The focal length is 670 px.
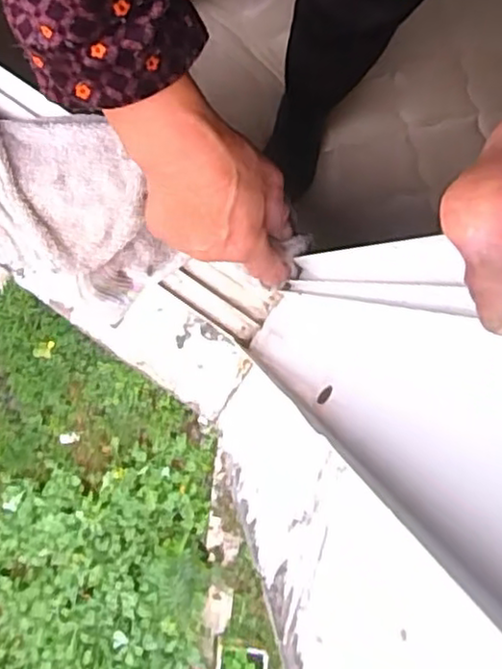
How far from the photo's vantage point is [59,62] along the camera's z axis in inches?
12.61

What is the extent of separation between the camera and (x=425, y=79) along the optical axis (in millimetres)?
1051

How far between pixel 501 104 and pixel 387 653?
101.1 cm

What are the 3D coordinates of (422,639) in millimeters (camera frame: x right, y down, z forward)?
(36, 64, 180)

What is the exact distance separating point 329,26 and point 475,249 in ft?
2.314

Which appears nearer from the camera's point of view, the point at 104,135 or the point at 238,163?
the point at 238,163

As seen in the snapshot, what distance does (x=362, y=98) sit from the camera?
3.499 ft

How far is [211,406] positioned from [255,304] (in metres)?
0.088

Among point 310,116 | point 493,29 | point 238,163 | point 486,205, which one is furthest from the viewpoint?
point 493,29

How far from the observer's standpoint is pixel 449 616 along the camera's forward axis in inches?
6.93

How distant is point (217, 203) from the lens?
1.293 ft

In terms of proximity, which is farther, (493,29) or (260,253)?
(493,29)

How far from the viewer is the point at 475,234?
0.160m

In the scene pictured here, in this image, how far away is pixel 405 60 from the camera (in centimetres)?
105.6

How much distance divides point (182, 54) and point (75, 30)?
6.2 centimetres

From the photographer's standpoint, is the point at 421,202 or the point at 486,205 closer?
the point at 486,205

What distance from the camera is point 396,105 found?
1.056m

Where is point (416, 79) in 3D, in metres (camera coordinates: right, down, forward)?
(0.269, -0.416, 1.055)

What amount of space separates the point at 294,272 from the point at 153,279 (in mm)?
104

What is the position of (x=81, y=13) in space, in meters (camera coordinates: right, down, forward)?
(-0.083, -0.158, 0.296)

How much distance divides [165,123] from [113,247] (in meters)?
0.134

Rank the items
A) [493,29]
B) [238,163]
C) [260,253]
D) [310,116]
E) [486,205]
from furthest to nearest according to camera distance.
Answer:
1. [493,29]
2. [310,116]
3. [260,253]
4. [238,163]
5. [486,205]

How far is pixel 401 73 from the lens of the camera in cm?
105.6
